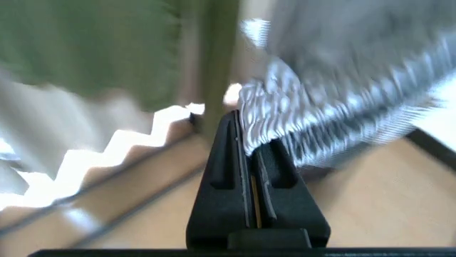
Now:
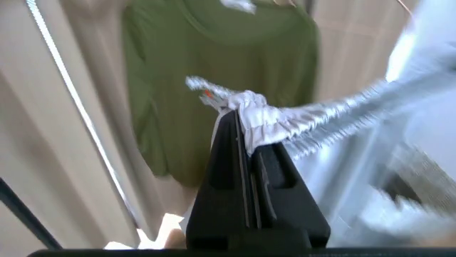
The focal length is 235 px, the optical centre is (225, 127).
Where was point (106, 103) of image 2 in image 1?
out of view
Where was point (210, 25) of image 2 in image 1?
out of view
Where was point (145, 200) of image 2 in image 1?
[17, 124]
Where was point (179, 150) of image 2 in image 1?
[34, 21]
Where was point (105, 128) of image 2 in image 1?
out of view
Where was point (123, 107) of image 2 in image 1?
out of view
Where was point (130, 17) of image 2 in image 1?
out of view
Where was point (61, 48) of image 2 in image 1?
out of view
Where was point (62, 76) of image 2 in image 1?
out of view
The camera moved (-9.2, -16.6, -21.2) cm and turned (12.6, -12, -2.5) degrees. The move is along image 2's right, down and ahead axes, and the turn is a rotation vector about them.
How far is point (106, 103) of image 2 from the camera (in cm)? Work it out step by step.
Match in image 1: out of view, so can't triangulate
Depth by eye ≈ 61.1 cm
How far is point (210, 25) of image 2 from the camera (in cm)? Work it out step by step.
Match in image 1: out of view, so can't triangulate
Depth by eye ≈ 46.5 cm
